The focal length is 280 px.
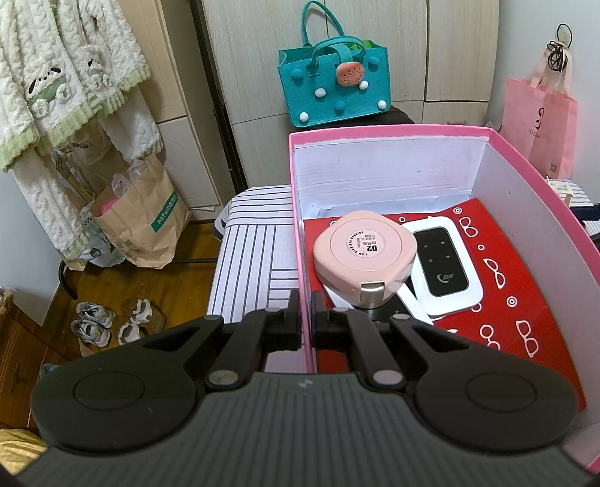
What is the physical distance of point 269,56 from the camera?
719 millimetres

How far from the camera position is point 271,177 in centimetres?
104.6

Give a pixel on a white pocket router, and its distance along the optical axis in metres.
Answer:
(446, 270), 0.212 metres

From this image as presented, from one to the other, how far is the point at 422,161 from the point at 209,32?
0.754 meters

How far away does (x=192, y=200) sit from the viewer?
118.9 cm

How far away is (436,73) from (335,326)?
40.90 inches

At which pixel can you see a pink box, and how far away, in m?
(375, 131), 0.224 m

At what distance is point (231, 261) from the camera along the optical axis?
0.273m

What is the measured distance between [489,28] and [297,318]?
1.197m

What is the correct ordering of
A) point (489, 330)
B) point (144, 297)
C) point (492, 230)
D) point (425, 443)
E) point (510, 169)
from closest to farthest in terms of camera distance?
point (425, 443)
point (489, 330)
point (510, 169)
point (492, 230)
point (144, 297)

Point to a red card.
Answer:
[506,299]

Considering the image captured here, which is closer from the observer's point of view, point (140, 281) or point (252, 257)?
point (252, 257)

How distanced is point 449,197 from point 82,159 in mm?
1279

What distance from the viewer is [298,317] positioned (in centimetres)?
10.8

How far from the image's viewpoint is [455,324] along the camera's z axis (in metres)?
0.189

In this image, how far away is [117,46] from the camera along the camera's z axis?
545 mm

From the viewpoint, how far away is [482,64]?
0.777m

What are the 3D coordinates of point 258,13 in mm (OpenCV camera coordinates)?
(-131, -626, 616)

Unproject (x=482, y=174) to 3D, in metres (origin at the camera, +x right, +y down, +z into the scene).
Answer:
(0.188, -0.060, 0.248)

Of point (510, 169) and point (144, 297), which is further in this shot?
point (144, 297)
